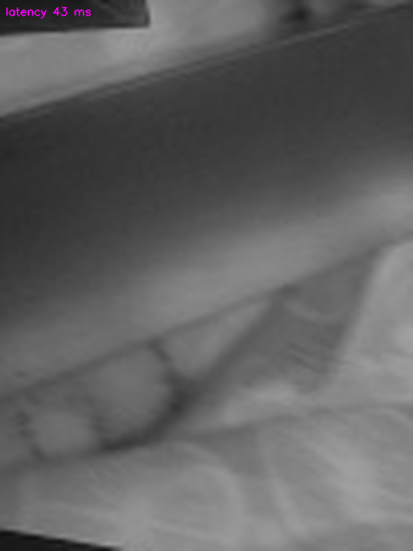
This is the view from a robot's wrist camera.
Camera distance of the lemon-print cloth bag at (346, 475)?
20.4 centimetres.
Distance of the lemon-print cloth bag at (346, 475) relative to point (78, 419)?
6.4 centimetres.
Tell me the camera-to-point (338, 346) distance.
21.9 centimetres.
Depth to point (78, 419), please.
21.7 centimetres.
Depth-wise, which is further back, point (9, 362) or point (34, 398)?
Point (34, 398).
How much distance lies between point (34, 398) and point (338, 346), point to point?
7.5 centimetres.
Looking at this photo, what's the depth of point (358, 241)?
18.6 centimetres.
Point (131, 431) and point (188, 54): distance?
9.4 centimetres.
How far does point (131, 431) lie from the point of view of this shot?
22.2 centimetres.
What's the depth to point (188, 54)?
21.3 centimetres.
